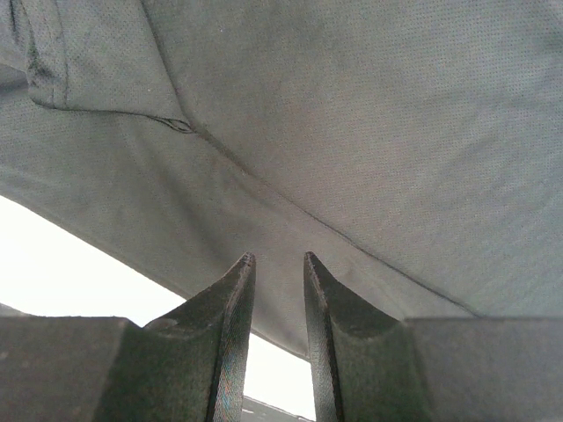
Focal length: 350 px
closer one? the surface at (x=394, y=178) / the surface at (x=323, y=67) surface at (x=323, y=67)
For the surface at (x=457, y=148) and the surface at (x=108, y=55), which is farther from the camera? surface at (x=457, y=148)
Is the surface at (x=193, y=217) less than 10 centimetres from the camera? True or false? False.
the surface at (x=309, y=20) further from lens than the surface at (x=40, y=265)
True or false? False.
